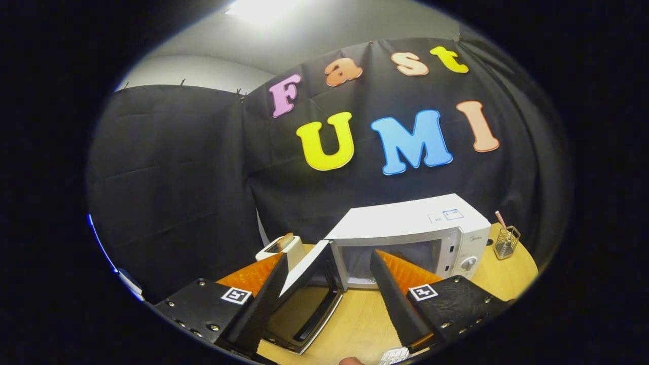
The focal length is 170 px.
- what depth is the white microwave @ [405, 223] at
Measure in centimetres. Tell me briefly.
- 37.1 cm.
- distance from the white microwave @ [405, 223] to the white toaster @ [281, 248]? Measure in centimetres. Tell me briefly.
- Roughly 42.6 cm in a straight line.
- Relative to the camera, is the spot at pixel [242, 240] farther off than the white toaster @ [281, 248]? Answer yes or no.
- Yes
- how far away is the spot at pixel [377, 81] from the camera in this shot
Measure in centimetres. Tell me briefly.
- Looks like 66.2 cm.
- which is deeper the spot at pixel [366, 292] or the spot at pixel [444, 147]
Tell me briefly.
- It would be the spot at pixel [444, 147].
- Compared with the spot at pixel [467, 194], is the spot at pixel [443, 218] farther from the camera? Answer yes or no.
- No
